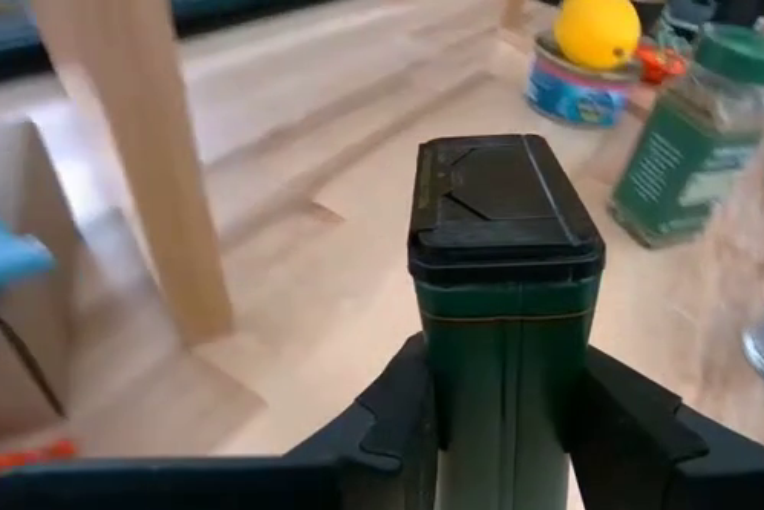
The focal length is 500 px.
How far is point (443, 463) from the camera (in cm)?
8.9
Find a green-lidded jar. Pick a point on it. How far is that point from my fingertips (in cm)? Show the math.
Where the fingertips would meet: at (490, 368), depth ≈ 11.0 cm
Green-lidded jar: at (711, 117), depth ≈ 22.5 cm
Ahead = object depth − fingertip depth = 22.5 − 11.0 = 11.5 cm
Right of the fingertips ≈ 11.2 cm
Down from the fingertips ≈ -9.4 cm
Straight-line distance = √(ahead² + right² + down²) = √(11.5² + 11.2² + (-9.4)²) = 18.6 cm
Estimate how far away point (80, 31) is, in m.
0.106
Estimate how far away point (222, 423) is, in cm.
17.0
